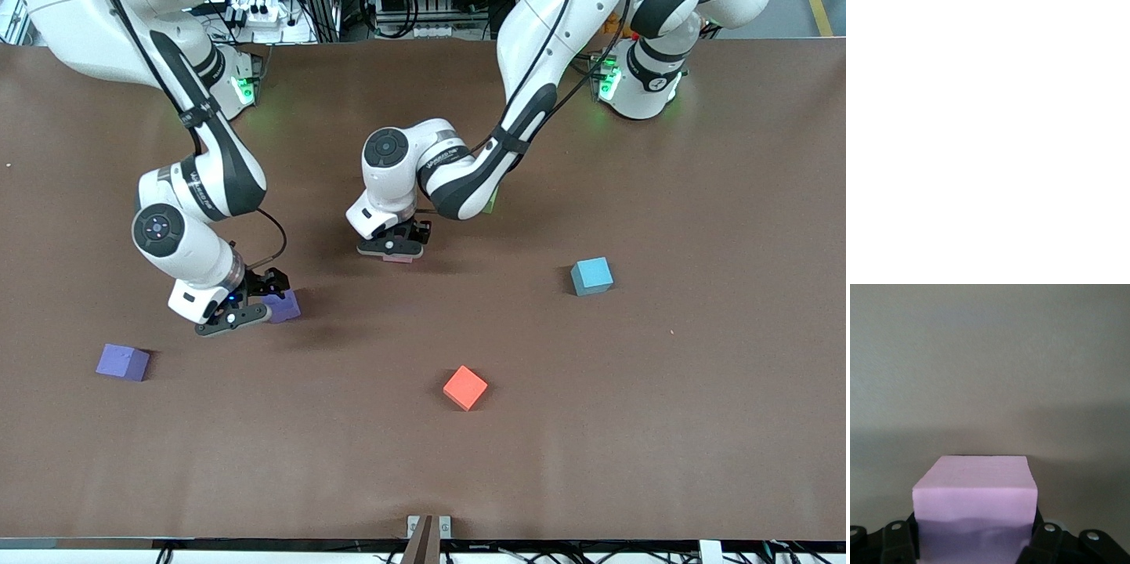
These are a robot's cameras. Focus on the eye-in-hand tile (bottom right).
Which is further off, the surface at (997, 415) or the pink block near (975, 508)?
the surface at (997, 415)
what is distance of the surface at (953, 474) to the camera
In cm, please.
13.3 cm
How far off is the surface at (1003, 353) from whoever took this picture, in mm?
164 mm
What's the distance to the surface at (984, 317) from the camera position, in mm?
161 mm
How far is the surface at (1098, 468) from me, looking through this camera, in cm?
17.2 cm
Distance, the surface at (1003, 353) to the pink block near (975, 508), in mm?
108 mm
